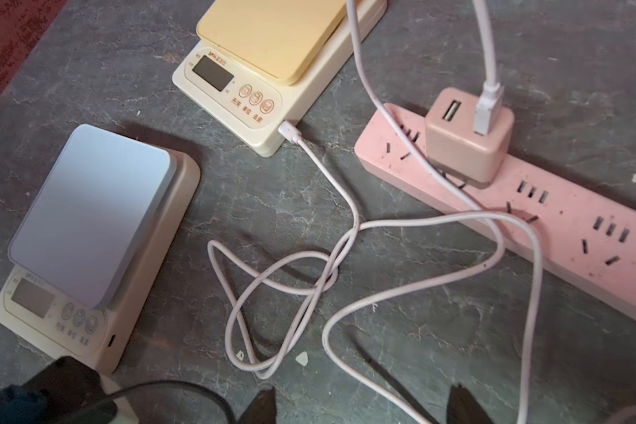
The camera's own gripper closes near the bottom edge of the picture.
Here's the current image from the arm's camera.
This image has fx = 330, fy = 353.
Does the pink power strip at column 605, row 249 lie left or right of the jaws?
right

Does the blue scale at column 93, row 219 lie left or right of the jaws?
left

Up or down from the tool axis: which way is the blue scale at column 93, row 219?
down

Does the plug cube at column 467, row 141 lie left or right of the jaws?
right

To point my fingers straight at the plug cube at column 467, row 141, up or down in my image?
up

